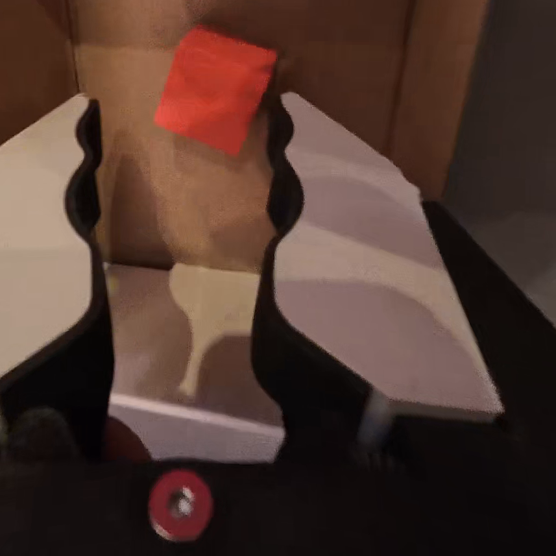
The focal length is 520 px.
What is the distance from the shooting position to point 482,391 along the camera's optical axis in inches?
2.89

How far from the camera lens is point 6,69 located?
11.5cm

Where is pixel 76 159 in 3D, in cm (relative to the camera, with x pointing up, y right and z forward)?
(2.2, -3.9, 9.3)

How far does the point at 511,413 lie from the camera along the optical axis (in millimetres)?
72

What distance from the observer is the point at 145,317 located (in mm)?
182

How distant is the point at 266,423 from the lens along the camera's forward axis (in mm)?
161

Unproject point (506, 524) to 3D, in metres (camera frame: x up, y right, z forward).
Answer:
(-0.022, 0.021, 0.064)

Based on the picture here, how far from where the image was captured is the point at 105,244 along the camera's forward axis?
194 mm

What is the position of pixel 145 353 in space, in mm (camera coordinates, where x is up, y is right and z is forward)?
(-23, -44, 173)

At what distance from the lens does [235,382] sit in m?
0.169

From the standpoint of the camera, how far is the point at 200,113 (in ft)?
0.435

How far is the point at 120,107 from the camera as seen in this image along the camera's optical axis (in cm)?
15.8
